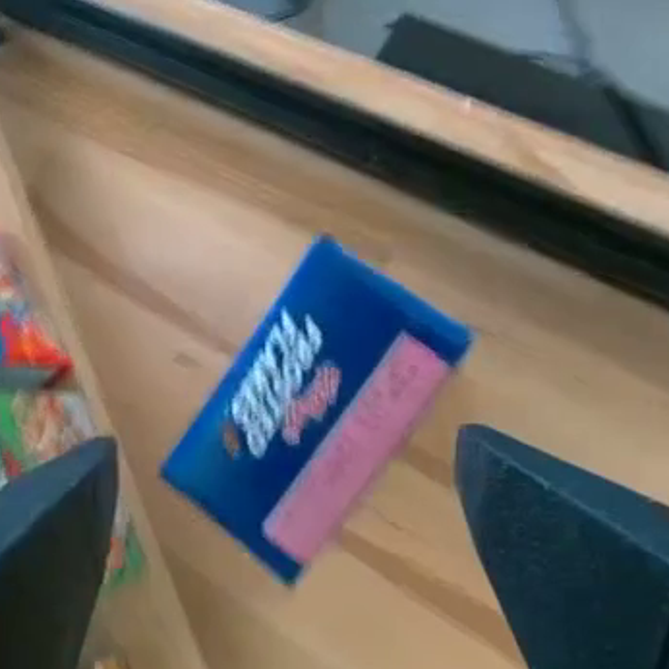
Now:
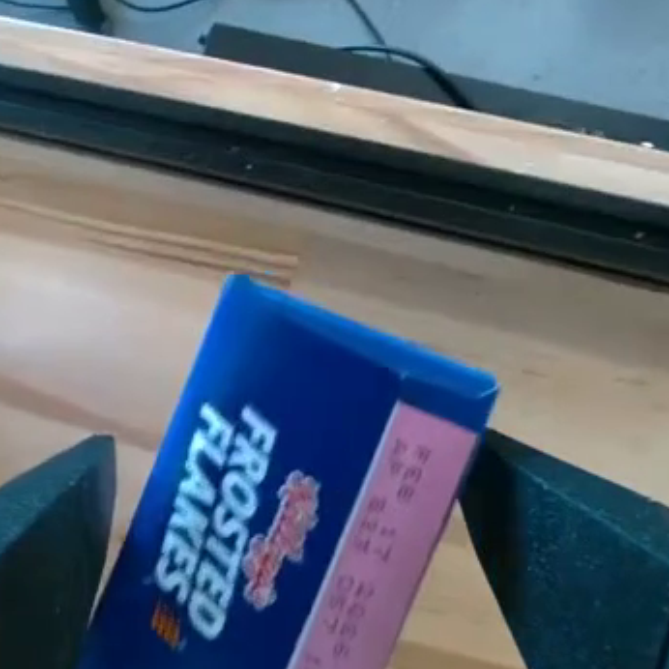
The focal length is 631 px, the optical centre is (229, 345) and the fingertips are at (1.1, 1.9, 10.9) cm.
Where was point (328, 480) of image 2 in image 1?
[347, 372]
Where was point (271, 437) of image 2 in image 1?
[319, 339]
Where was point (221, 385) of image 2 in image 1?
[297, 303]
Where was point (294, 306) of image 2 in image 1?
[354, 262]
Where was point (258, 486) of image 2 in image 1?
[304, 368]
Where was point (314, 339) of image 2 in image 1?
[358, 284]
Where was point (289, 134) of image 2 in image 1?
[413, 137]
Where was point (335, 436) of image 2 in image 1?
[358, 345]
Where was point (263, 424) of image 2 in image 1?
[315, 329]
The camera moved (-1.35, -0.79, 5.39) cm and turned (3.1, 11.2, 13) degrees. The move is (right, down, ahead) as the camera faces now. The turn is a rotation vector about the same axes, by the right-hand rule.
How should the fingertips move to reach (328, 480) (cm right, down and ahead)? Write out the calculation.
In image 1: (347, 372)
Lens distortion: small
Corrected for the turn = (347, 372) rotated by (-3.1, -11.2, -13) degrees = (230, 392)
Parallax in x = 230 - 328 = -98 px
Pixels from centre = 230 - 229 = 1 px
Depth = (focal length * move right - pixels from centre * move ahead) / parallax = (631 * (-1.35) - 1 * 5.39) / (-98) = (-851.85 - 5.39) / (-98) = -857.24 / (-98) = 8.7 cm
Right of the camera = (x - centre x) * depth / focal length = (328 - 229) * 8.7 / 631 = 1.4 cm
Down from the camera = (y - centre y) * depth / focal length = (480 - 345) * 8.7 / 631 = 1.9 cm
From the fingertips = (right, down, depth) - fingertips = (1.4, 1.9, 8.7) - (1.1, 1.9, 10.9) = (0.3, 0.0, -2.2) cm
Between the fingers? yes
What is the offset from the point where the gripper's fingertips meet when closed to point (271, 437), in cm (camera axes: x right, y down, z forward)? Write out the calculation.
In image 1: (319, 339)
Lens distortion: small
Corrected for the turn = (319, 339) rotated by (-3.1, -11.2, -13) degrees = (196, 367)
Parallax in x = 196 - 271 = -75 px
Pixels from centre = 196 - 229 = -33 px
Depth = (focal length * move right - pixels from centre * move ahead) / parallax = (631 * (-1.35) - (-33) * 5.39) / (-75) = (-851.85 - (-177.87)) / (-75) = -673.98 / (-75) = 9.0 cm
Right of the camera = (x - centre x) * depth / focal length = (271 - 229) * 9.0 / 631 = 0.6 cm
Down from the camera = (y - centre y) * depth / focal length = (437 - 345) * 9.0 / 631 = 1.3 cm
From the fingertips = (right, down, depth) - fingertips = (0.6, 1.3, 9.0) - (1.1, 1.9, 10.9) = (-0.5, -0.6, -1.9) cm
Between the fingers? maybe
